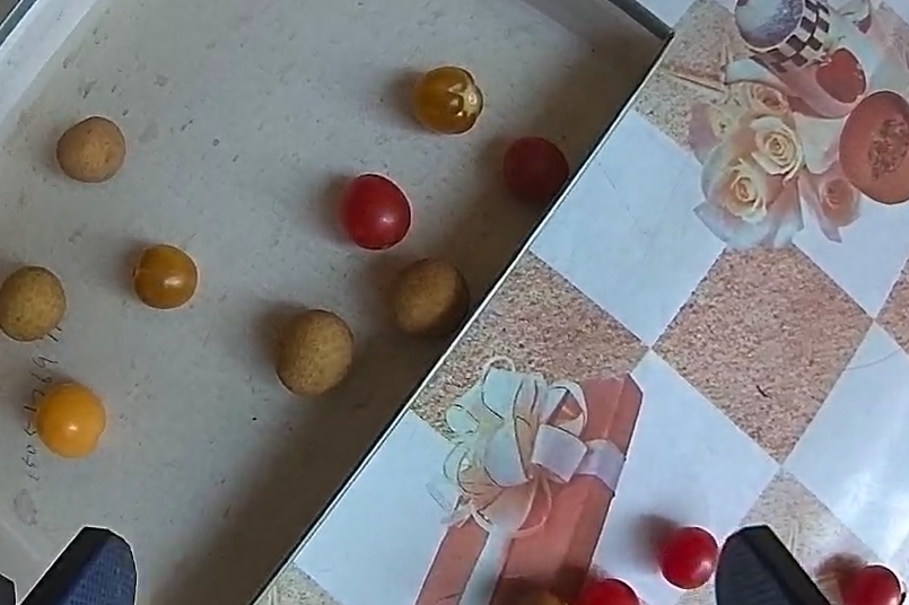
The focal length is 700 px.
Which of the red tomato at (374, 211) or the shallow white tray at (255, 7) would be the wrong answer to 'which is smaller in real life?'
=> the shallow white tray
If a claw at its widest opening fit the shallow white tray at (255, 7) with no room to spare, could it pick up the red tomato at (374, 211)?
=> yes
